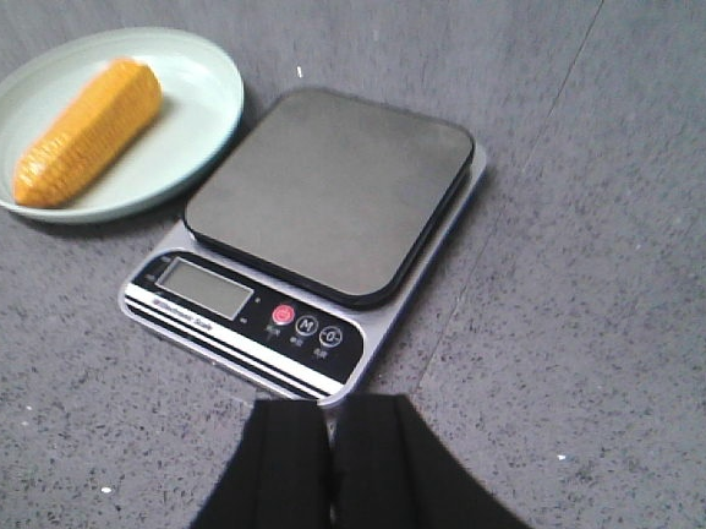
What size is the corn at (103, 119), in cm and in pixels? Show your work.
True size ≈ 13.5 cm
Opposite edges: (23, 205), (150, 69)
Apparent size = sqrt((150 - 23)^2 + (205 - 69)^2) = 186 px
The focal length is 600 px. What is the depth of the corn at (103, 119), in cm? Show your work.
Depth = focal length * true size / apparent size = 600 * 13.5 / 186 = 43.5 cm
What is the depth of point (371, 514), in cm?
7.9
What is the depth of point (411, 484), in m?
0.08
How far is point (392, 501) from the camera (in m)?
0.08
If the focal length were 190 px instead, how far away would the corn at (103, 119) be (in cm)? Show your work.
Depth = focal length * true size / apparent size = 190 * 13.5 / 186 = 13.8 cm
